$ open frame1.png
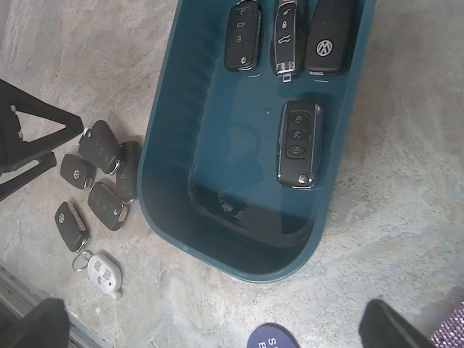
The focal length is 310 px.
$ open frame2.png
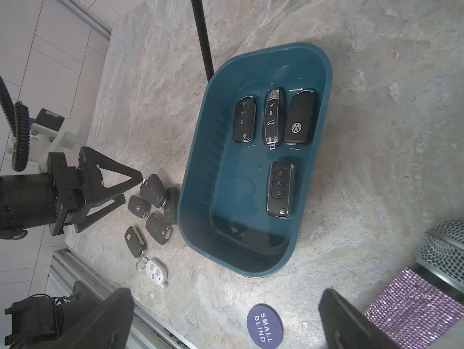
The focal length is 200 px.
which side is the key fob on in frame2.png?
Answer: Right.
